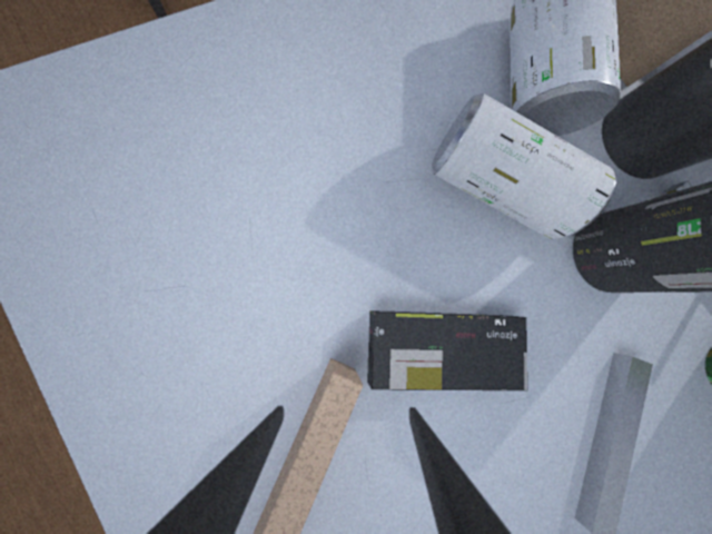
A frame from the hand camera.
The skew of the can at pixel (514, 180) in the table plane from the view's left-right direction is 27°.
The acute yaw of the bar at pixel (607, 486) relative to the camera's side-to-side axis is 70°.
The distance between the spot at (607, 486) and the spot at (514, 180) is 0.259 metres.
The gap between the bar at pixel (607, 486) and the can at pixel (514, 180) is 0.121 metres.
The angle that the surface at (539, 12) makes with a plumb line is 29°.
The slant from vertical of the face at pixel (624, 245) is 0°.
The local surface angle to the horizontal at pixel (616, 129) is 89°.
